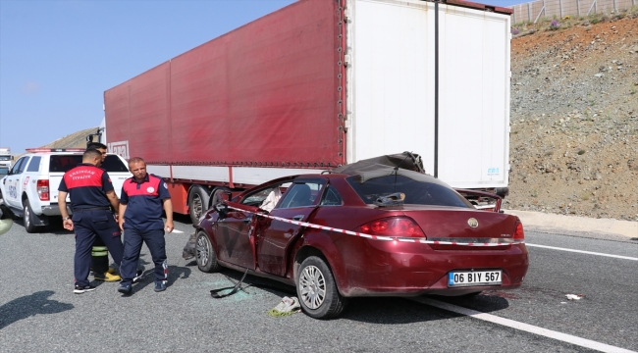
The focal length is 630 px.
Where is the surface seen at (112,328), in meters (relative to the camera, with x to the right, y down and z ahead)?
(-1.83, 1.35, 5.62)

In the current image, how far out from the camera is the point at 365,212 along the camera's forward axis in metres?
5.50

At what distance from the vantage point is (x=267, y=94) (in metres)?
10.9

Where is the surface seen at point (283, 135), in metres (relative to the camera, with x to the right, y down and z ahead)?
(-0.59, -0.67, 10.41)

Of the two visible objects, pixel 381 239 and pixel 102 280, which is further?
pixel 102 280

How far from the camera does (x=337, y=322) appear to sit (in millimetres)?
5707

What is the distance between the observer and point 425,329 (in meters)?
5.43

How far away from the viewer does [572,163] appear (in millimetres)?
22609

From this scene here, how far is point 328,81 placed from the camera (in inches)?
358

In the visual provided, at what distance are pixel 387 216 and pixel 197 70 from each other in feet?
30.4

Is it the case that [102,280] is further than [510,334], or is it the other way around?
[102,280]

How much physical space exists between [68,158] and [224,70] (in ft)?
12.9

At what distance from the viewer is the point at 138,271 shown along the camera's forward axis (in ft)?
26.1

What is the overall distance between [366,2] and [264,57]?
2678 millimetres

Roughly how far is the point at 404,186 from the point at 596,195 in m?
15.8

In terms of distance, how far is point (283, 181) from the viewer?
7.14 meters

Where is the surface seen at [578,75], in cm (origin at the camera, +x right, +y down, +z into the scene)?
(1218, -472, 2970)

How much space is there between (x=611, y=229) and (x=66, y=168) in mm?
11496

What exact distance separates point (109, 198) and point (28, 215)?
22.5ft

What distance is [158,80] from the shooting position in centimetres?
1567

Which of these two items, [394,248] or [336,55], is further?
[336,55]

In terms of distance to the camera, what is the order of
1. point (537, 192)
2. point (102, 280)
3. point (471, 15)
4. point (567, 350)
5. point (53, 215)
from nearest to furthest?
point (567, 350)
point (102, 280)
point (471, 15)
point (53, 215)
point (537, 192)

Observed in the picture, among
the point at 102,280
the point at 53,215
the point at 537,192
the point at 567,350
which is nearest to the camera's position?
the point at 567,350
